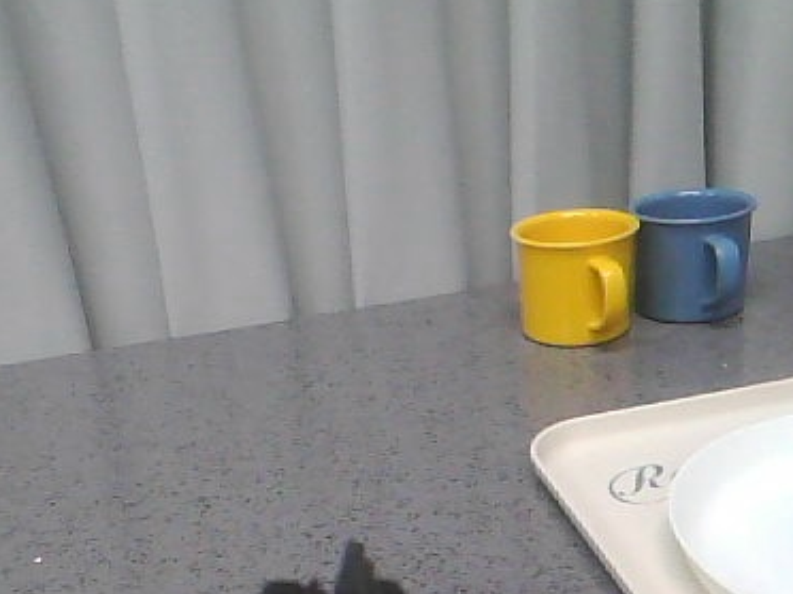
* **breadth of the blue mug:** 63 mm
* **range to the blue mug:** 626 mm
